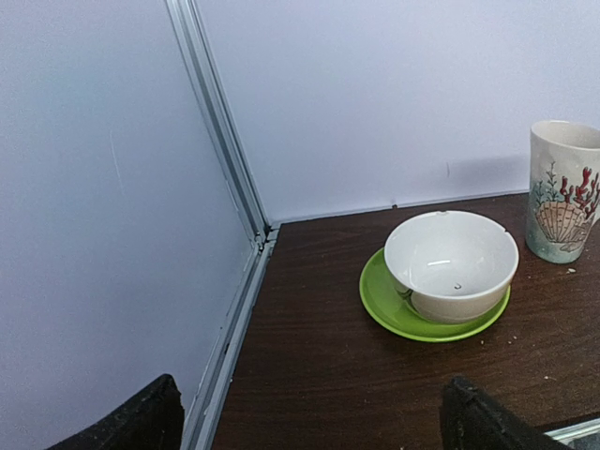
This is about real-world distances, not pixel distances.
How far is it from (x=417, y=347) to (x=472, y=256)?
0.340ft

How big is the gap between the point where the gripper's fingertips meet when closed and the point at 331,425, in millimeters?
153

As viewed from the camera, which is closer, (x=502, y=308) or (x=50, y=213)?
(x=50, y=213)

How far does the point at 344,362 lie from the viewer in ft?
0.85

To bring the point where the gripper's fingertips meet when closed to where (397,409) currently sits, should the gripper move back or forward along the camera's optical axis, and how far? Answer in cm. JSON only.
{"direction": "forward", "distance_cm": 11.8}

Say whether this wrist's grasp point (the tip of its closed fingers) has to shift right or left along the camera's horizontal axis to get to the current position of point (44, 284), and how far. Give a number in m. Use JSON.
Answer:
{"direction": "left", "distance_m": 0.178}

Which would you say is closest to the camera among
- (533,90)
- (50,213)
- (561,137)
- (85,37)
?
(50,213)

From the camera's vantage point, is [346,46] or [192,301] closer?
[192,301]

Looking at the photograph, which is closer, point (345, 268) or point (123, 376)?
point (123, 376)

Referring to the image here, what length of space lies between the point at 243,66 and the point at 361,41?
0.17m

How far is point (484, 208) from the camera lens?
1.310 feet

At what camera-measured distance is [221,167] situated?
0.44 m

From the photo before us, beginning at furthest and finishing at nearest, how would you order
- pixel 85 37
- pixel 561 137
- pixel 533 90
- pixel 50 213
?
pixel 533 90
pixel 561 137
pixel 85 37
pixel 50 213

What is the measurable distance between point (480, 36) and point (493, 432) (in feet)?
1.49

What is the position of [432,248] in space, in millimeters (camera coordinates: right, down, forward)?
(124, 14, 296)

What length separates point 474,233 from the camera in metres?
0.27

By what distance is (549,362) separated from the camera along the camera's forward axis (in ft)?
0.64

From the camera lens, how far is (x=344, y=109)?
16.22 inches

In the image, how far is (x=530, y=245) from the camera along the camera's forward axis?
0.30m

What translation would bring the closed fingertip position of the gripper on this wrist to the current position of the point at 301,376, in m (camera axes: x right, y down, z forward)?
(-0.007, 0.071, 0.165)

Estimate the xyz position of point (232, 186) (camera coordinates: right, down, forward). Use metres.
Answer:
(-0.113, -0.073, 0.463)

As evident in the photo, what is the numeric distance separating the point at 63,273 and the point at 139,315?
8.6cm

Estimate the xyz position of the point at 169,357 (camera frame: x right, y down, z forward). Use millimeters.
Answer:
(-135, 120, 273)

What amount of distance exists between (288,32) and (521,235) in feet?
1.31

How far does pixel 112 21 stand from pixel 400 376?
1.411 feet

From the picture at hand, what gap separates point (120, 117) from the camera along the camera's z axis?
247 millimetres

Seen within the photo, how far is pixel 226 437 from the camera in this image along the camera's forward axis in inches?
8.60
